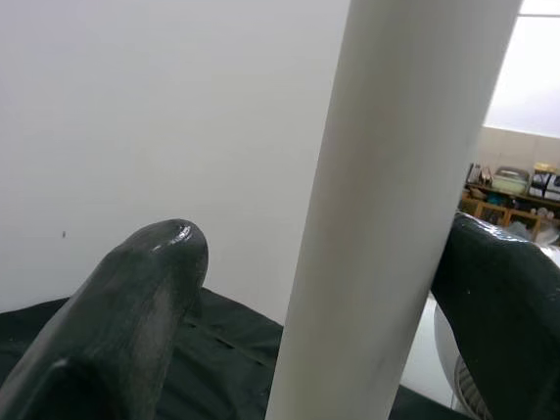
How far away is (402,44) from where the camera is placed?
6.6cm

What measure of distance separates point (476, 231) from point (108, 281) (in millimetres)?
69

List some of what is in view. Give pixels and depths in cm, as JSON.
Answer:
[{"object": "white leg", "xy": [392, 216], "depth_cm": 7.3}]

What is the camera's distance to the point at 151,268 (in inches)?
2.69

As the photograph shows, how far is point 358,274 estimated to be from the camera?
7.7 centimetres

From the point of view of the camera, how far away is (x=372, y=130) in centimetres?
7.1

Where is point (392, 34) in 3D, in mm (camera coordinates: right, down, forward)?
(19, -29, 67)

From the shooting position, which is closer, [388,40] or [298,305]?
[388,40]

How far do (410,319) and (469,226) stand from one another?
0.074ft

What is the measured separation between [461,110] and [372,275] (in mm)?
34

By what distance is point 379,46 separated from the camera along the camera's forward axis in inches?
2.68

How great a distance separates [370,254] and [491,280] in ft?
0.070

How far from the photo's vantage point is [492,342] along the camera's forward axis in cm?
6.9

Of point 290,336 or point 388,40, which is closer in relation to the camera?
point 388,40

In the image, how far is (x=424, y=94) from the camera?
67mm

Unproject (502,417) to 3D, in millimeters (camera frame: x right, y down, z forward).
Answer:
(39, 36, 68)

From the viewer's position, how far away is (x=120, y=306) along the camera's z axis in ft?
0.196
